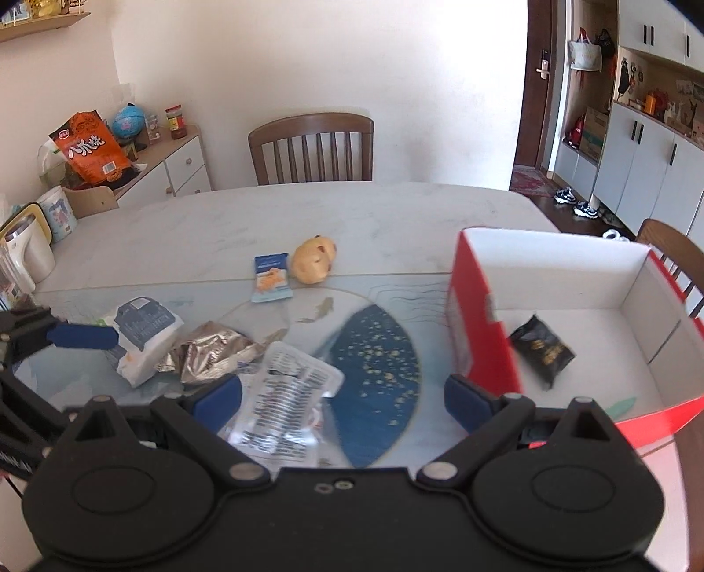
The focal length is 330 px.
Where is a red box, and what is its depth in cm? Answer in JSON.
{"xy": [607, 296], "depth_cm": 32.1}
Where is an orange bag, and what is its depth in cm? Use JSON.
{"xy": [91, 149], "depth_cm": 57.2}
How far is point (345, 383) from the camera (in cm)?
29.9
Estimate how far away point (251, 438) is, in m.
0.222
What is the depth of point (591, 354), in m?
0.290
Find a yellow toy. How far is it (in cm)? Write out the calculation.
Position in the image: (311, 263)
Endpoints: (294, 253), (331, 266)
Apparent size = √((331 - 294)² + (266 - 253)²) = 39 px
True size ≈ 4.6 cm
Distance = focal length · true size / apparent size = 330 · 4.6 / 39 = 38.9 cm
